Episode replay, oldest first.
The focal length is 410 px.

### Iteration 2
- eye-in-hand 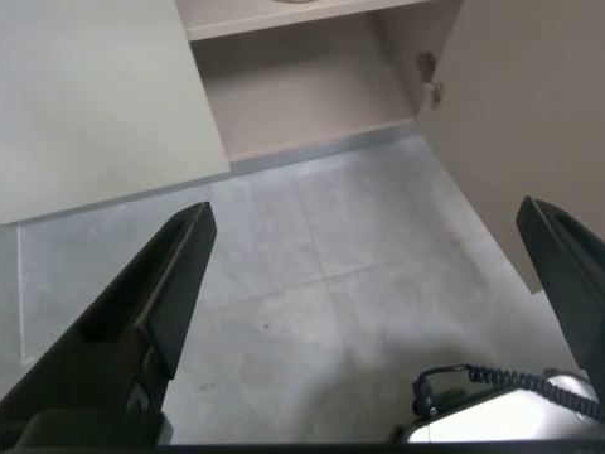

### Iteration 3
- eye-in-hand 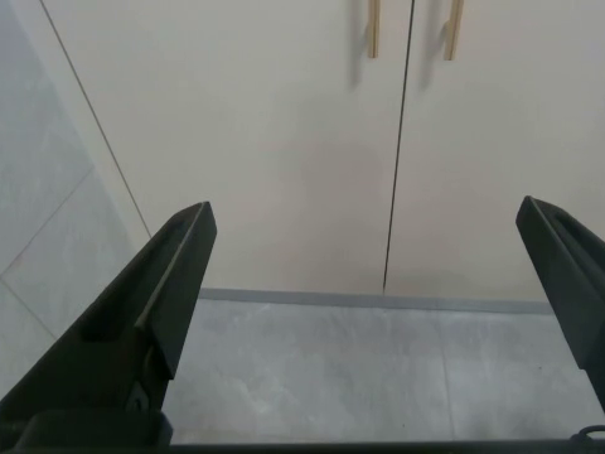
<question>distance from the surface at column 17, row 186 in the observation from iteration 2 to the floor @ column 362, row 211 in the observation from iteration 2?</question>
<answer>approx. 59.1 cm</answer>
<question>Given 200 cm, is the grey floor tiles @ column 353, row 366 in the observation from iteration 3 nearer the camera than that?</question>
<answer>yep</answer>
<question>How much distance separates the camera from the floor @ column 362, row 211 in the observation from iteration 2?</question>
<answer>approx. 86.2 cm</answer>
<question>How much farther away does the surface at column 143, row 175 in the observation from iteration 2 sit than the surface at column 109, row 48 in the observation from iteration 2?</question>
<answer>approx. 23.4 cm</answer>
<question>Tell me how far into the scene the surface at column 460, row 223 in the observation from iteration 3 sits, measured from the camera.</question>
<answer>approx. 62.9 cm</answer>
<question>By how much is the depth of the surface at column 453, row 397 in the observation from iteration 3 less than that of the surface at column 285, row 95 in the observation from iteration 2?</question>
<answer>11.0 cm</answer>
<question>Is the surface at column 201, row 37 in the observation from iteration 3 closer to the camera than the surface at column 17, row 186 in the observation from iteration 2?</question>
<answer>yep</answer>
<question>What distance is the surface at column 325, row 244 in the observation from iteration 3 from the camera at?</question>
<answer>approx. 70.3 cm</answer>
